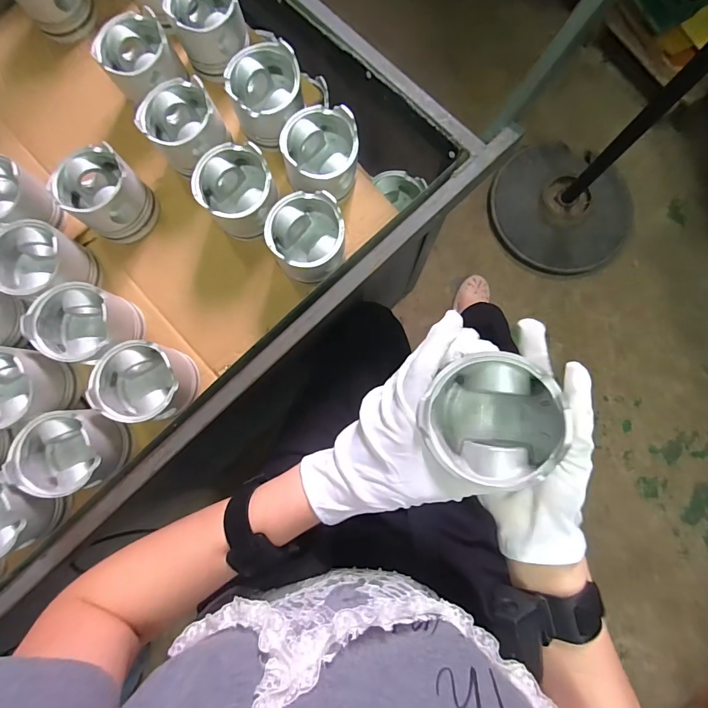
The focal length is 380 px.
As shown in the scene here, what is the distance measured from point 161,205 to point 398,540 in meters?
0.54

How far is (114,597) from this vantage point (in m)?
0.28

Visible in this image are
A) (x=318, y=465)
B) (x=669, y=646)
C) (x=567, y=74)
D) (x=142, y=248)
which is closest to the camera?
(x=318, y=465)

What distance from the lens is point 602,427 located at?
1.03 m

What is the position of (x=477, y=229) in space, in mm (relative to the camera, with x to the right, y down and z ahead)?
(367, -371, 1129)

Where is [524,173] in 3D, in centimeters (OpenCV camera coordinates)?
(49.8, -52.6, 110.9)

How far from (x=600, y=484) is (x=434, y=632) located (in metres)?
0.97

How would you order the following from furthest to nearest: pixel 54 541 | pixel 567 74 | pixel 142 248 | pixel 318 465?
pixel 567 74 > pixel 142 248 > pixel 54 541 > pixel 318 465

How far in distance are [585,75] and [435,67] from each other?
0.54m

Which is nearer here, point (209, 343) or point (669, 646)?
point (209, 343)

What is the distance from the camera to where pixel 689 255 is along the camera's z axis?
1.13 metres

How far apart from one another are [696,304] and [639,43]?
2.486 ft

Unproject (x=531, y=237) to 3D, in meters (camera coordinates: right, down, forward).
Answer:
(0.518, -0.340, 1.108)

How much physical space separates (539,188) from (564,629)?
112.9cm

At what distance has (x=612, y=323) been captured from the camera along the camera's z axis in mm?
1084

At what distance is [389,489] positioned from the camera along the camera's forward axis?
0.27m

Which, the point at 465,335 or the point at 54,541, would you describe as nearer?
the point at 465,335

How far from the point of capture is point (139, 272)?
1.706 feet

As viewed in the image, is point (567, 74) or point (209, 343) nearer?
point (209, 343)

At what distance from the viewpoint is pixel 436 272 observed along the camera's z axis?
1.13 metres

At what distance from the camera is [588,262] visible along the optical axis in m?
1.09

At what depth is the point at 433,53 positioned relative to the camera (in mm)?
1449

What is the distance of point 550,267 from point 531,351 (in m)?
0.93
